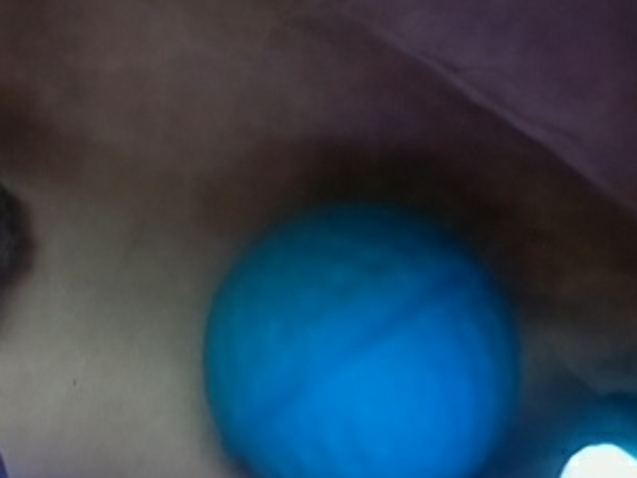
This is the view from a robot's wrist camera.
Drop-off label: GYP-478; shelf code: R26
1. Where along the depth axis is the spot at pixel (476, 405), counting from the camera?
8.5 centimetres
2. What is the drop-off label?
The drop-off label is GYP-478.
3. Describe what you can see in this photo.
A blurry, bright blue ball sits on a pale brownish surface, close to the camera. A purplish area fills the top right, a dark object is partly visible at the left edge, and a bright white spot shines in the bottom right corner. The scene is dim overall.
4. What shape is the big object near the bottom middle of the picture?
It is round, like a ball.
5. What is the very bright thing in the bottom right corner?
It is a glowing white spot that looks like a light, though it's cut off by the edge of the picture.
